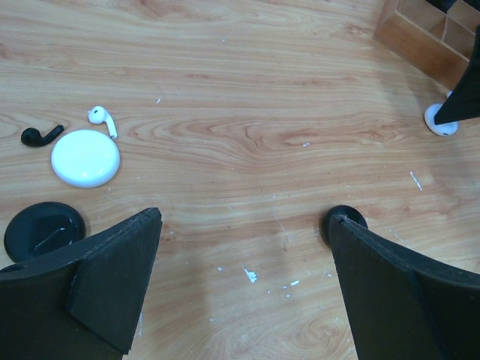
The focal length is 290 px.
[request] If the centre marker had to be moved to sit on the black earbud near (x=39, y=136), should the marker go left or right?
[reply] left
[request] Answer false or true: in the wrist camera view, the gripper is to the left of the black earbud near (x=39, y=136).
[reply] false
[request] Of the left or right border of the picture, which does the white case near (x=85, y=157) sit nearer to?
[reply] left
